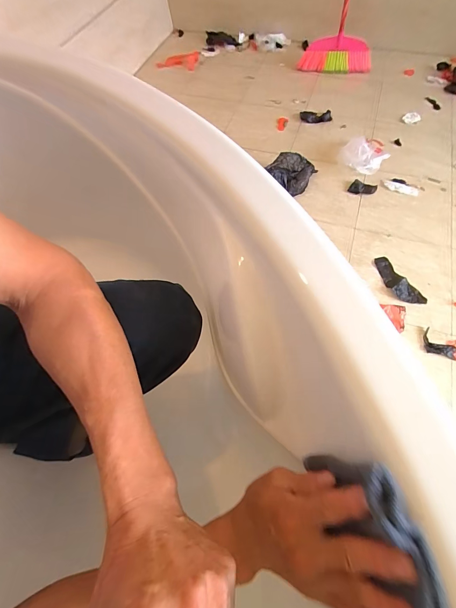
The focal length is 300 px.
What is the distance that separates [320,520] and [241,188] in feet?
1.024

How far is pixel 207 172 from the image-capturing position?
1.157ft

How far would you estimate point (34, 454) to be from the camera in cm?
56.4

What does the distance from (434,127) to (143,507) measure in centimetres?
150.4

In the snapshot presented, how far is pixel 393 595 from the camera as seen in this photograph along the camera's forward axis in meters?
0.194

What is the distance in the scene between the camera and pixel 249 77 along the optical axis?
1.389 metres

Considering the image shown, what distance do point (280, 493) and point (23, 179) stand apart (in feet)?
2.562

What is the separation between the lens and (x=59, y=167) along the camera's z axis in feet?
2.085

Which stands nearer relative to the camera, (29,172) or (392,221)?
(29,172)

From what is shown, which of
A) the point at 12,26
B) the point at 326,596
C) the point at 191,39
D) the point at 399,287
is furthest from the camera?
the point at 191,39

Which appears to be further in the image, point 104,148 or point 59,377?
point 104,148

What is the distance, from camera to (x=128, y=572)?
203mm

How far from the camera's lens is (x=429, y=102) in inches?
46.33

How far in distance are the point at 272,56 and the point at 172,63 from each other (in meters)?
0.501

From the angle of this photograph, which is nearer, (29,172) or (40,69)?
(40,69)

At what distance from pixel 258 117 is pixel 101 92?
0.935m

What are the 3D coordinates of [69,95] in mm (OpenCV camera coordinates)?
(-254, -337, 486)

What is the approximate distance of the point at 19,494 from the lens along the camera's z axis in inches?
23.23

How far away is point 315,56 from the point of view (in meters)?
1.279

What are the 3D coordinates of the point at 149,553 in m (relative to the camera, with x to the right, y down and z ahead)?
(-0.051, 0.166, 0.212)

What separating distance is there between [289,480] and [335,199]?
0.942m

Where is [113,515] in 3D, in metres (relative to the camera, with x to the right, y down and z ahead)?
(-0.085, 0.157, 0.237)

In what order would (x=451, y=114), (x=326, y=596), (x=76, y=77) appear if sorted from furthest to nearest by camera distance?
(x=451, y=114) → (x=76, y=77) → (x=326, y=596)
